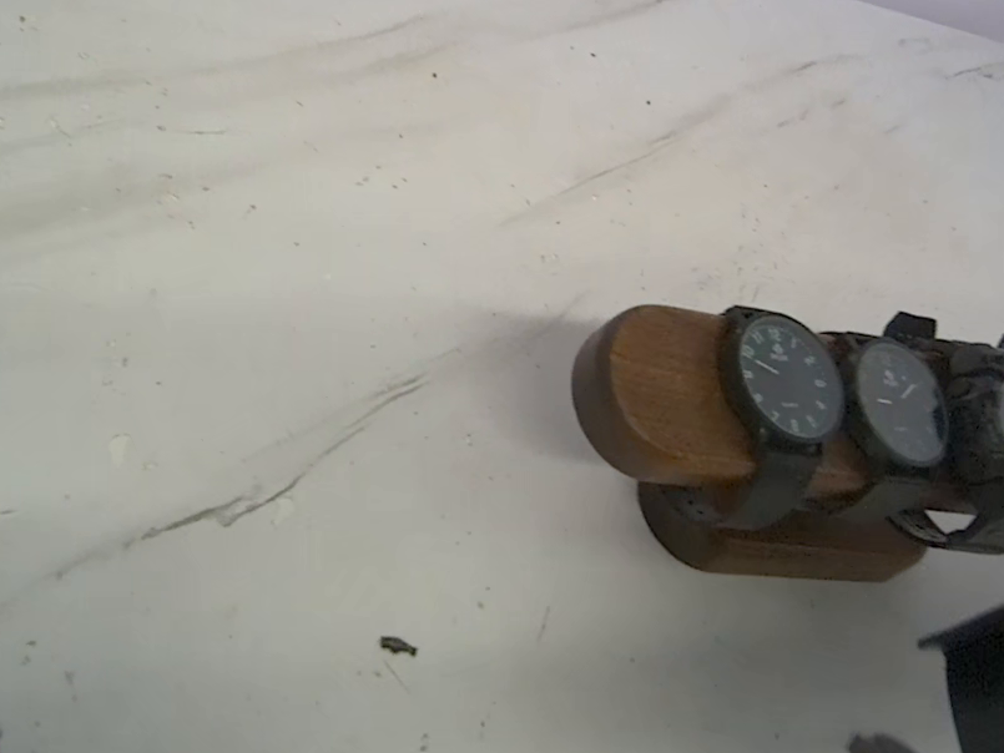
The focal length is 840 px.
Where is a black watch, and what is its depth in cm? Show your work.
Pixel: (778, 375)
Endpoints: (741, 527), (795, 321)
Size in the image = √((795 − 741)² + (527 − 321)²) = 213 px
Physical size ≈ 6.3 cm
Depth = focal length × physical size / size in the image = 840 × 6.3 / 213 = 24.8 cm
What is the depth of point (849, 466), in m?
0.264
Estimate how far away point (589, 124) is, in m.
0.467
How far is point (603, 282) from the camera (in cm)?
39.6
